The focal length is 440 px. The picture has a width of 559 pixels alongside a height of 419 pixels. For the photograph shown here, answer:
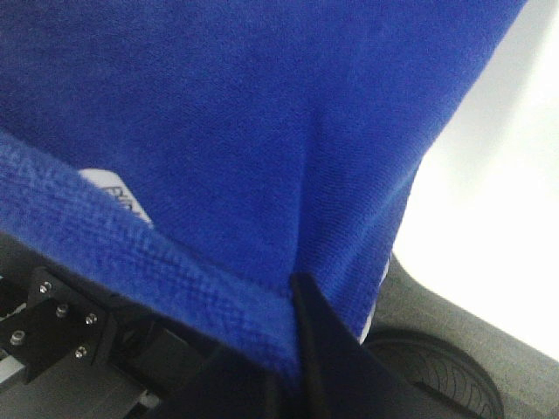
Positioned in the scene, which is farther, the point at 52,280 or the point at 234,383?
the point at 52,280

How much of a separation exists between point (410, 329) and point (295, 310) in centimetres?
122.0

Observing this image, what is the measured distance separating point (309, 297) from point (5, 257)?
1.510 ft

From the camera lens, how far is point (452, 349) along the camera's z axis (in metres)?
1.14

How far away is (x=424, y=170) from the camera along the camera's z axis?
11.11 inches

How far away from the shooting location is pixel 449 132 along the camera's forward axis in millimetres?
271

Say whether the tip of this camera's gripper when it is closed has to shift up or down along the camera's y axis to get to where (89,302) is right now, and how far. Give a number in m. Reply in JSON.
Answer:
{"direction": "down", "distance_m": 0.057}

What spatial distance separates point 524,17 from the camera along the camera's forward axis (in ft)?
0.80

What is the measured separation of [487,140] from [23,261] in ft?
1.44

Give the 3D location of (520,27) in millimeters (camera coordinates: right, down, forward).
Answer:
(134, -93, 245)

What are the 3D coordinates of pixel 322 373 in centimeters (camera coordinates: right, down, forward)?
(0.7, 2.9, 7.2)

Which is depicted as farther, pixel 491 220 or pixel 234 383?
pixel 491 220

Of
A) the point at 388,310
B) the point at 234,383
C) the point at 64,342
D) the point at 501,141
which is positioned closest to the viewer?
the point at 234,383

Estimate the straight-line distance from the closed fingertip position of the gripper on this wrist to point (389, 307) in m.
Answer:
1.17

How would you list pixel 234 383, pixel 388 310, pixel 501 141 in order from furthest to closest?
pixel 388 310 → pixel 501 141 → pixel 234 383

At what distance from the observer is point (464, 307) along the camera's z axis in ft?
0.96

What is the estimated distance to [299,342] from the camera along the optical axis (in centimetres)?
8.6

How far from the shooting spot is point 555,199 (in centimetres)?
25.9

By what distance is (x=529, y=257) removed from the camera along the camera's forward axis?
0.27 m

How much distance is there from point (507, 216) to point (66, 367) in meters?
0.37

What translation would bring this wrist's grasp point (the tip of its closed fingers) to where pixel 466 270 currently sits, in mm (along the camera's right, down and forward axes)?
(122, 18, 167)

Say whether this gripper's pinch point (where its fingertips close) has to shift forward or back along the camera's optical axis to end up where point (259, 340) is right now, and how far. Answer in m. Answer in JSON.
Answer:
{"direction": "back", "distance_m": 0.037}

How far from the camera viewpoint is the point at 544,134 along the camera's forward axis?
0.25 m

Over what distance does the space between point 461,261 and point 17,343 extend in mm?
321

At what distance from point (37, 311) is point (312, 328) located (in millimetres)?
343

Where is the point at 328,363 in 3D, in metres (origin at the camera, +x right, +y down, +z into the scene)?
(0.008, 0.029, 0.075)
